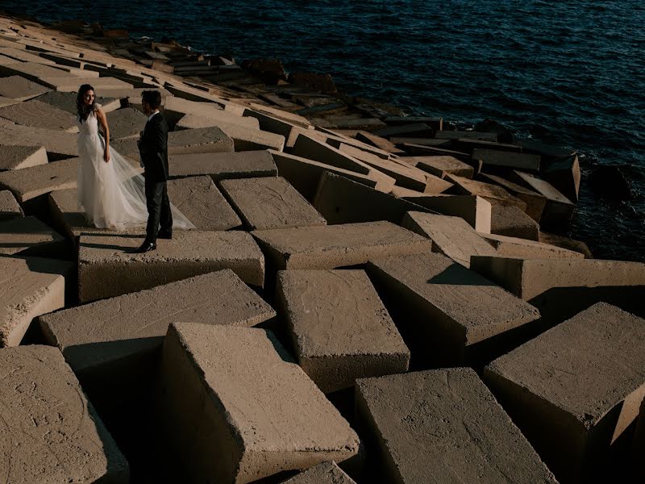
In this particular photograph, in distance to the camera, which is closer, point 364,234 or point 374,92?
point 364,234

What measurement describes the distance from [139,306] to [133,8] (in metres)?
25.5

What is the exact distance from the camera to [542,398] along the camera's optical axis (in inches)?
157

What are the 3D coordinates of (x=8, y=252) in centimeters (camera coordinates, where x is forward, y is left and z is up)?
(538, 243, -8)

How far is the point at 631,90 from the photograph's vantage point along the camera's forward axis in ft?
63.5

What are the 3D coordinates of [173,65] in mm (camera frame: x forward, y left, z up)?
(18587, 3978, 4710)

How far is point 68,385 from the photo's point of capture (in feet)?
12.2

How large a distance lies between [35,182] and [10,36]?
11032 millimetres

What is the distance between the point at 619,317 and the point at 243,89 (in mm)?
13489

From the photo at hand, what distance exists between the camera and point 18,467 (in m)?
3.17

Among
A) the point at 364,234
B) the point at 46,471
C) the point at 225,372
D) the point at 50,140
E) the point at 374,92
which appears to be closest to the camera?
the point at 46,471

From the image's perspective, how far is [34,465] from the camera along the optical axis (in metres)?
3.18

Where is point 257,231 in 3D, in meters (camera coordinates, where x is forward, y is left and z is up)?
(5.79, 0.54, 0.09)

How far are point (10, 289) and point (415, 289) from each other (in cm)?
280

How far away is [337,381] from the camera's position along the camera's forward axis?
4.32 metres

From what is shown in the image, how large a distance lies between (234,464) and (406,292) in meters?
2.18

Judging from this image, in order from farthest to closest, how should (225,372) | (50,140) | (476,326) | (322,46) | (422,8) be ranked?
(422,8) → (322,46) → (50,140) → (476,326) → (225,372)

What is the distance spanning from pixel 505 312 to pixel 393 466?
5.61ft

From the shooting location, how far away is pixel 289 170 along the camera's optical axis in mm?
7528

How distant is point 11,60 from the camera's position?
10.8m

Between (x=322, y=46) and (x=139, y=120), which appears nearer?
(x=139, y=120)

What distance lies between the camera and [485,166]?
12.5 metres

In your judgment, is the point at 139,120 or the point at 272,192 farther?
the point at 139,120
